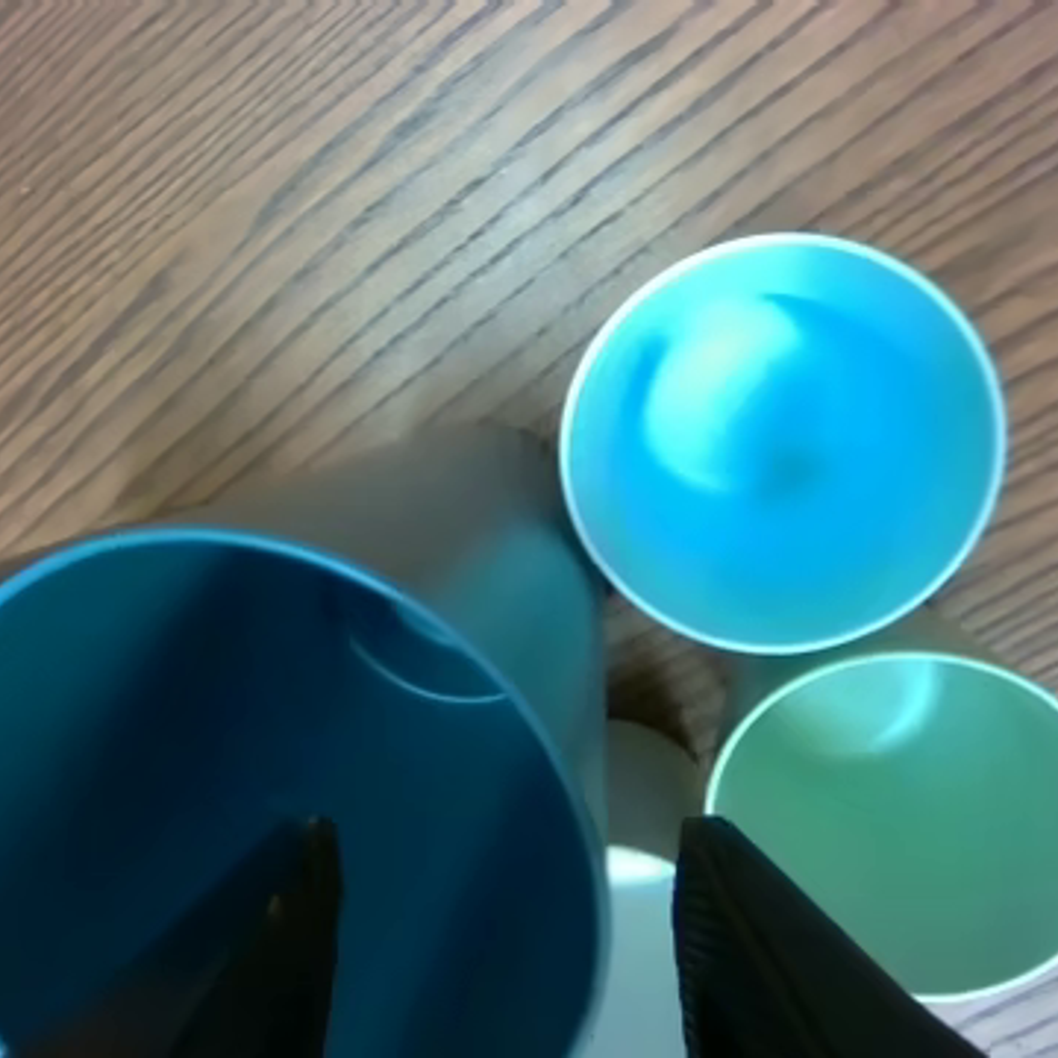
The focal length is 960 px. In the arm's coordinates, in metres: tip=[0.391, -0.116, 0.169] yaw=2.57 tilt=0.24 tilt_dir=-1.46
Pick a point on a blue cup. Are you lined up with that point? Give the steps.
Blue cup: at (786, 412)
Going straight down, the gripper lands at: (588, 499)
Offset right in the image: about 0.050 m
Offset up in the image: about 0.025 m
Image right, in the arm's axes = (cos(yaw), sin(yaw)) = (cos(2.57), sin(2.57)) = (-0.841, 0.541)
Image up, in the arm's axes = (-sin(yaw), cos(yaw)) = (-0.541, -0.841)
Move = offset right * image right + offset up * image up = 0.050 * (-0.841, 0.541) + 0.025 * (-0.541, -0.841) = (-0.056, 0.006) m
Target = tip + move = (0.391, -0.116) + (-0.056, 0.006) = (0.335, -0.110) m
Distance to move = sqrt((-0.056)^2 + 0.006^2) = 0.056 m
Lined up (within 0.02 m)? 0.056 >= 0.02, so no
